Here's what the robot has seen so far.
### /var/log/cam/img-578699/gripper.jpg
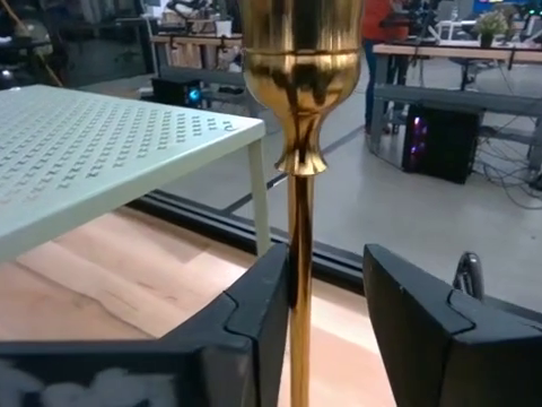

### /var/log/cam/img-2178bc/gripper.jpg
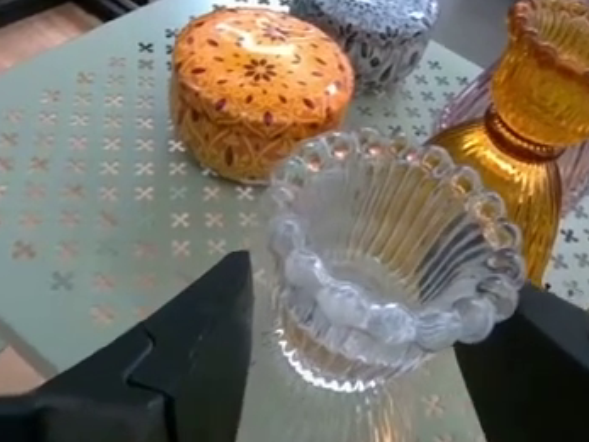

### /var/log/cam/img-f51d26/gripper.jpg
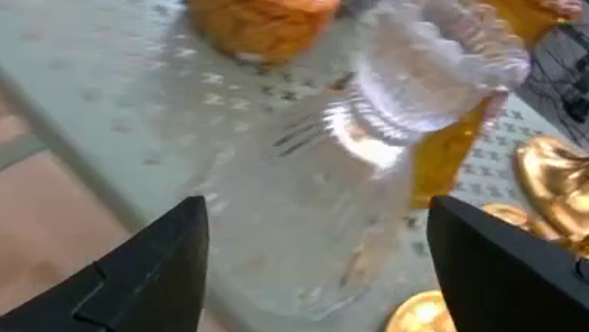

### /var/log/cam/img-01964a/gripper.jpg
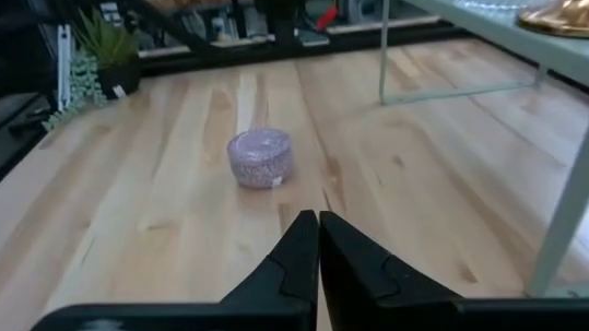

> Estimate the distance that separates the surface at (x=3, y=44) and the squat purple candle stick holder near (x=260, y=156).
Around 0.64 meters, point to point.
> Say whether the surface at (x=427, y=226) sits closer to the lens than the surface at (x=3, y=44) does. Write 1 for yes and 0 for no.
1
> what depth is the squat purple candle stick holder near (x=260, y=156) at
0.33 meters from the camera.
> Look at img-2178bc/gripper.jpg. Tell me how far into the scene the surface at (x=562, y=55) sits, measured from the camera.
I'd say 0.12 meters.
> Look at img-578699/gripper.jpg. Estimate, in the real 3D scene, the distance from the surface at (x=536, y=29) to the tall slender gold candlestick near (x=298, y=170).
3.00 meters
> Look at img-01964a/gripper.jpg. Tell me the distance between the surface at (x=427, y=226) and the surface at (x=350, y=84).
roughly 0.31 meters
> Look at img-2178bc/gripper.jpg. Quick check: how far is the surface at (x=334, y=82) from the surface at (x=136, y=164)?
Roughly 0.07 meters in a straight line.
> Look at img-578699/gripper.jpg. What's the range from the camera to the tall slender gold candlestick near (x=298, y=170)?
About 0.09 meters from the camera.
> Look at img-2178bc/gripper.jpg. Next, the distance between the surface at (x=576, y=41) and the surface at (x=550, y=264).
Roughly 0.09 meters in a straight line.
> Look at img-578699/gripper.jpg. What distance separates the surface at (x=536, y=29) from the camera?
It's roughly 2.26 meters from the lens.
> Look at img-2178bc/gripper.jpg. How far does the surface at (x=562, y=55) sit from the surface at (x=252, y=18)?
Around 0.11 meters.
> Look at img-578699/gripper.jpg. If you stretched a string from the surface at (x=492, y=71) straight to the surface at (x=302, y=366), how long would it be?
About 3.85 meters.
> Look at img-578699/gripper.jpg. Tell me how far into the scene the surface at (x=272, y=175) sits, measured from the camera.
Roughly 2.75 meters from the viewpoint.
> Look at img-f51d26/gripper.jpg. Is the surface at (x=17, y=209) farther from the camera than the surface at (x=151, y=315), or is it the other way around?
The surface at (x=17, y=209) is the more distant one.
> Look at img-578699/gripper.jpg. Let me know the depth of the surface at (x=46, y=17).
It's roughly 4.69 meters from the lens.
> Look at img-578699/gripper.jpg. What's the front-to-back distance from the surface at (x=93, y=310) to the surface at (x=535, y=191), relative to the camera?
1.92 meters farther.
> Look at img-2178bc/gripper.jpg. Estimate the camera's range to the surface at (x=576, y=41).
Looks like 0.14 meters.
